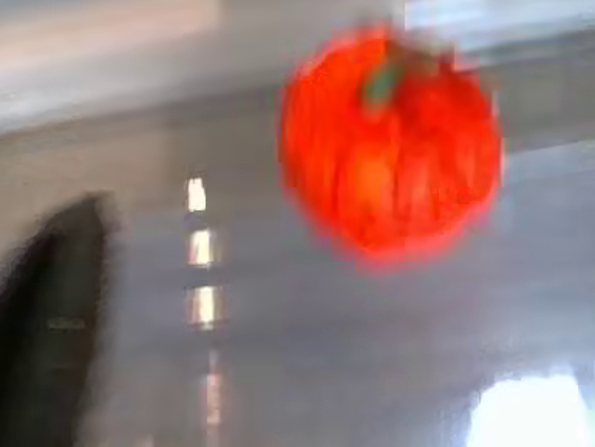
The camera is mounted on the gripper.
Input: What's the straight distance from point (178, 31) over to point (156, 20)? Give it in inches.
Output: 0.4 in
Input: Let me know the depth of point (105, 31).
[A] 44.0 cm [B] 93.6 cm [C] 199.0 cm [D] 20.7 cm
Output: A
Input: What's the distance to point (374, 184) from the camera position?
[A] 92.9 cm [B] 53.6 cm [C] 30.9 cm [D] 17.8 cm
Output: C
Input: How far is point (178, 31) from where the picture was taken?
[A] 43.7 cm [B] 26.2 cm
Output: A
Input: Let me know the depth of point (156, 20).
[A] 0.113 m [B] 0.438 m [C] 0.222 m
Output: B
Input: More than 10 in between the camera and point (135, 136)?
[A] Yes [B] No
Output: A
